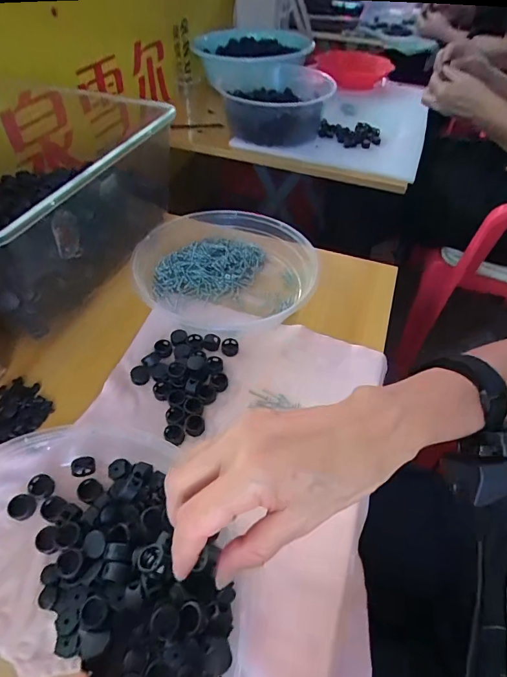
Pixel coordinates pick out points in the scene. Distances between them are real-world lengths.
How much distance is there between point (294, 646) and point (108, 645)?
4.60 inches

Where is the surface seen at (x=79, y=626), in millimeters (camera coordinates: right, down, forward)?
(-107, 177, 246)

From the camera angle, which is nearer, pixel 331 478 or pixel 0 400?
pixel 331 478

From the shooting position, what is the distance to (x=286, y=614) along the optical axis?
10.68 inches

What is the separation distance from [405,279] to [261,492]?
3.648 ft

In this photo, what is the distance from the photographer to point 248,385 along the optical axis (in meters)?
0.386

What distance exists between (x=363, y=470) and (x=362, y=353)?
0.217 metres

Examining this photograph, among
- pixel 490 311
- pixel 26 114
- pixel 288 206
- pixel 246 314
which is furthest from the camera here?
pixel 490 311

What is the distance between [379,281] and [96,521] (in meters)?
0.433

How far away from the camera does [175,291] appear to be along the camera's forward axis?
18.11 inches

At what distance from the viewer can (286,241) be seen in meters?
0.509

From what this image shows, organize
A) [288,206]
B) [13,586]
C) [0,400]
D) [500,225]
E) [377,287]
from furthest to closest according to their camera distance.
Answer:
1. [288,206]
2. [500,225]
3. [377,287]
4. [0,400]
5. [13,586]

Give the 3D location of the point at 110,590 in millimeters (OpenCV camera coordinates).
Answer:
(-90, 158, 252)

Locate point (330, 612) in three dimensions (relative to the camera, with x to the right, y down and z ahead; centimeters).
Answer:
(5.3, 18.8, 27.6)

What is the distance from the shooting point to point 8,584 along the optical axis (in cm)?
27.0

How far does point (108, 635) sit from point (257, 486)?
0.143 meters

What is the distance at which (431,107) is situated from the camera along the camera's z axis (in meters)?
0.782

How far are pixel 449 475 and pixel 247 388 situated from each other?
0.601 ft

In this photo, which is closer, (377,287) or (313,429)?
(313,429)

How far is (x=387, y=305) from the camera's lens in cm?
56.7

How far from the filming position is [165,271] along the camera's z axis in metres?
0.468

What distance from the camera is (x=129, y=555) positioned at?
0.259 metres

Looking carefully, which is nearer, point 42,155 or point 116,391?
point 116,391
